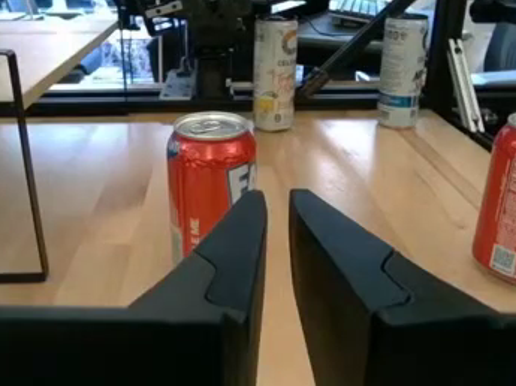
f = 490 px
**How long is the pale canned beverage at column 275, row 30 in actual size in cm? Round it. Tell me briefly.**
Maybe 15 centimeters.

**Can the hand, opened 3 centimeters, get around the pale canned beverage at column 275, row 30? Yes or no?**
no

